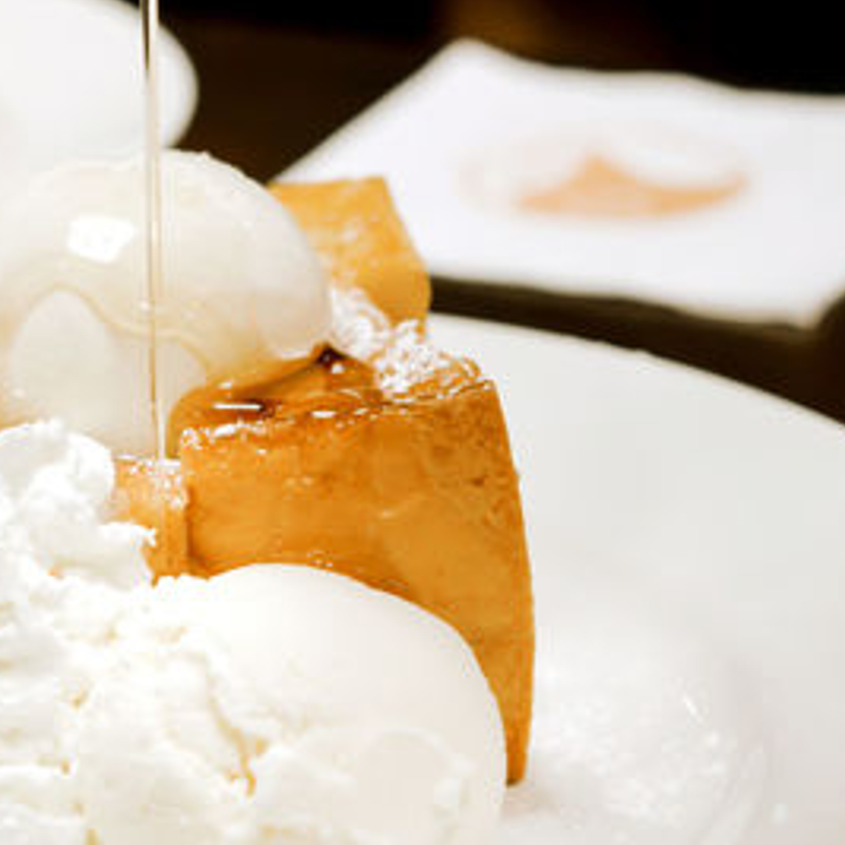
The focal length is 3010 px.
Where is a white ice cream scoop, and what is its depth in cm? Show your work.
Position in the image: (289, 719)
Edge pixels: (83, 713), (501, 726)
Size in the image = sqrt((501 - 83)**2 + (726 - 713)**2) = 418 px
Actual size ~ 5.3 cm
Depth = focal length * actual size / size in the image = 3010 * 5.3 / 418 = 38.2 cm
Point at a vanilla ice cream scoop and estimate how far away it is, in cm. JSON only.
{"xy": [93, 295], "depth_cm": 42.6}
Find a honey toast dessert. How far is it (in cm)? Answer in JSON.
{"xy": [204, 511], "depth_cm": 41.2}
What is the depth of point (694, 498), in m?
0.469
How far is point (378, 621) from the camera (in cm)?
40.1
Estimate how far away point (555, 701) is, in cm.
43.9
